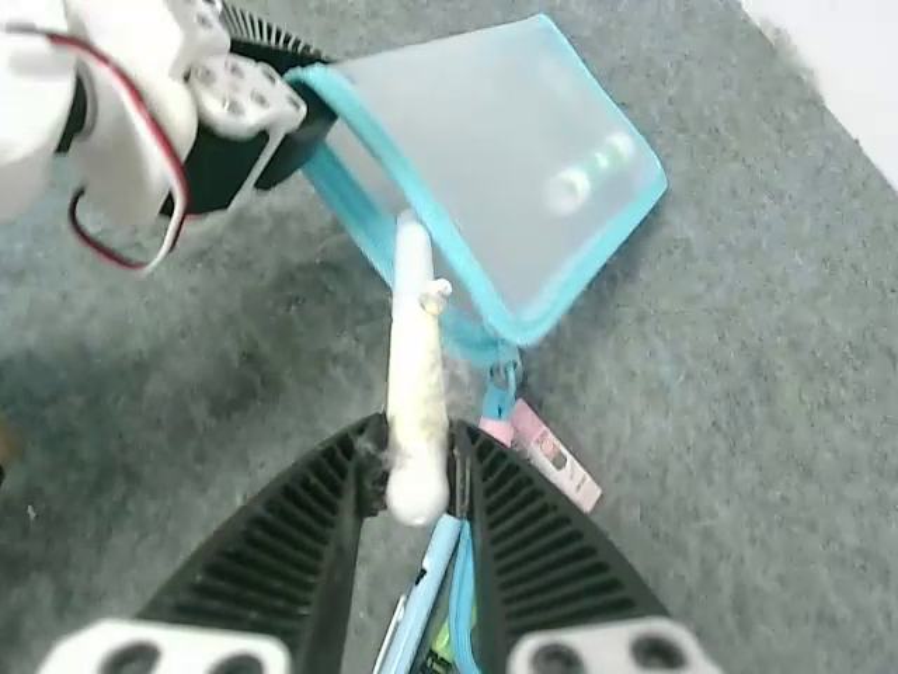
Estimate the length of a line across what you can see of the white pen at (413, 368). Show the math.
Real size ~ 1.3 cm
Endpoints: (389, 368), (443, 369)
Size in the image = sqrt((443 - 389)**2 + (369 - 368)**2) = 54 px
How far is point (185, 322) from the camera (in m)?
0.29
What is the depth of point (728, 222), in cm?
38.3
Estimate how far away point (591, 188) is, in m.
0.31
